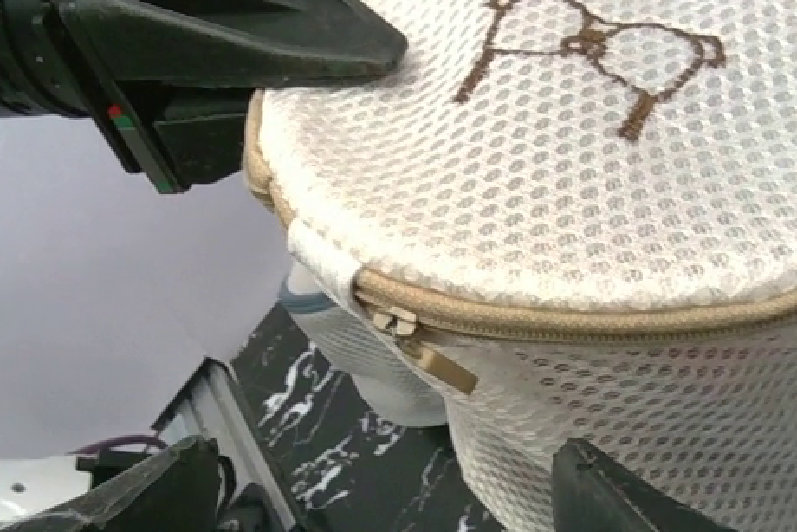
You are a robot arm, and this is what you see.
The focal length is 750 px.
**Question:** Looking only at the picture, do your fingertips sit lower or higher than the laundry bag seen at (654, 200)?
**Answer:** Lower

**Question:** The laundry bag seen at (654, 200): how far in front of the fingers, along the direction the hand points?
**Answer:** 29 mm

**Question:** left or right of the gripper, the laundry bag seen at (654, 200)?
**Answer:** Right

